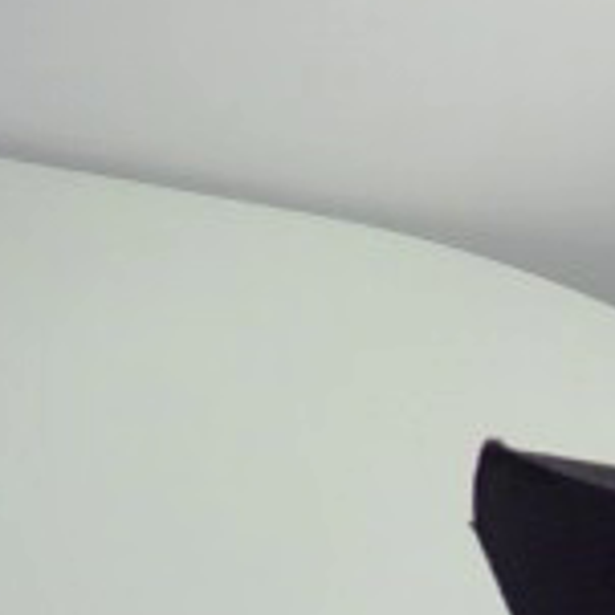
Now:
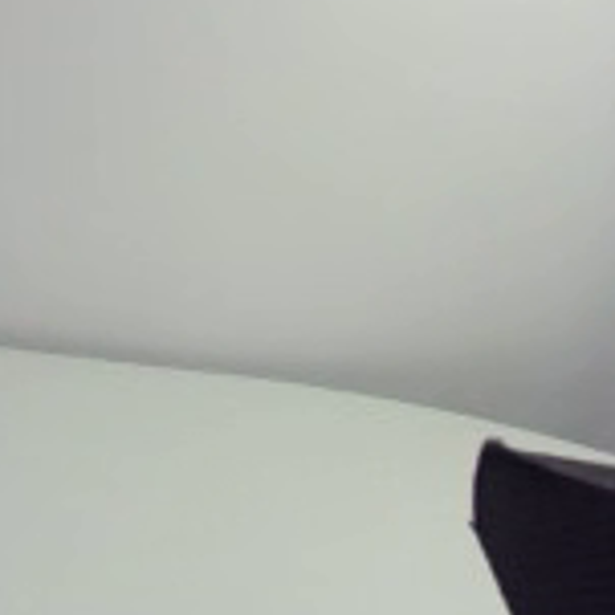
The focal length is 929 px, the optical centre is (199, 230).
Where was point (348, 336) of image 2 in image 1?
[474, 189]
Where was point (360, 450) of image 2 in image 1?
[477, 334]
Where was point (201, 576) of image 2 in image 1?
[306, 502]
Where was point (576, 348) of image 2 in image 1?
out of view
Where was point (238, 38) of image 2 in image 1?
out of view
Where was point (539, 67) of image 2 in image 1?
out of view
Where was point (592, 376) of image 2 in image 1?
out of view
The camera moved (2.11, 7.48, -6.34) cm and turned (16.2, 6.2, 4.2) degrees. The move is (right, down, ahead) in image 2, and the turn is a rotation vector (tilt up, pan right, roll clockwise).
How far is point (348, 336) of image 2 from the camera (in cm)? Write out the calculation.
Same point in image 1: (474, 189)
Lens distortion: too large to triangulate
Estimated depth ≈ 84.3 cm
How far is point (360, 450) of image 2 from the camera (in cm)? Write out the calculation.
Same point in image 1: (477, 334)
Lens distortion: too large to triangulate
Estimated depth ≈ 67.2 cm
